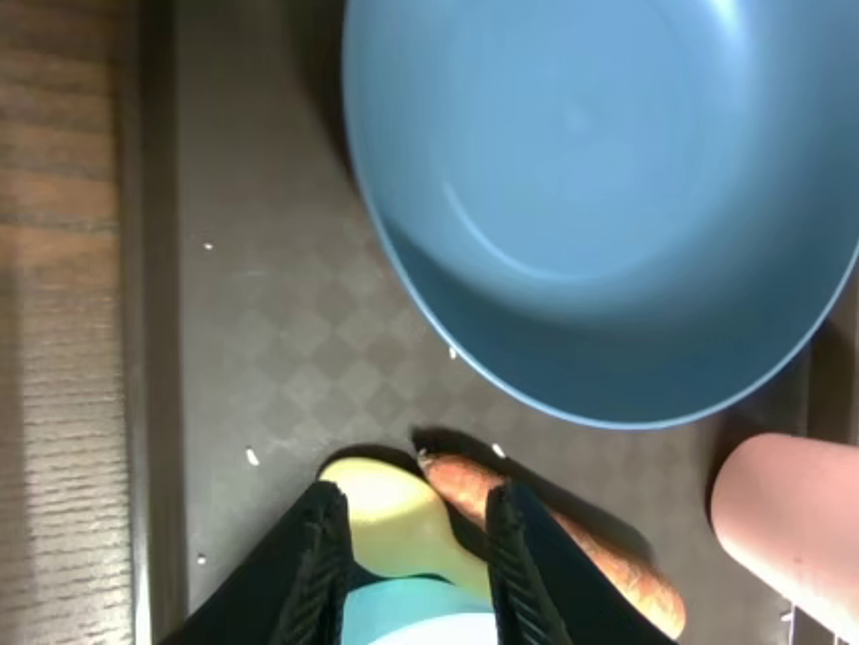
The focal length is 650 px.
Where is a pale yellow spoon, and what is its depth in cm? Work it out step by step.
Pixel: (400, 528)
Opposite edges: (361, 563), (444, 508)
Span in the image = √((444 - 361)² + (563 - 508)²) = 100 px
Actual span ≈ 3.3 cm
Depth = focal length × actual span / span in the image = 650 × 3.3 / 100 = 21.4 cm
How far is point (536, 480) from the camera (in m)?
0.24
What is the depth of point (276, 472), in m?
0.21
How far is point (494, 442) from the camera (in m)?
0.24
